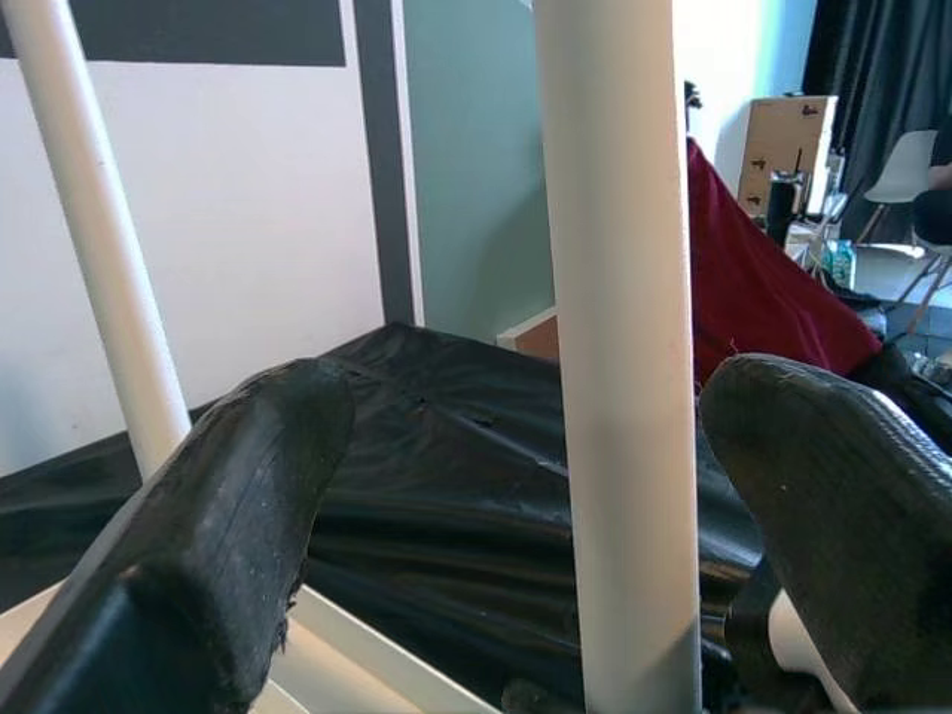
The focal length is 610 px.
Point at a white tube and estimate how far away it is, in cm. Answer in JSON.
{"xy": [613, 122], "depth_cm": 7.9}
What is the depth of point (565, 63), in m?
0.080
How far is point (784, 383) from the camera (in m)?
0.082
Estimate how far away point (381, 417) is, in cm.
71.6
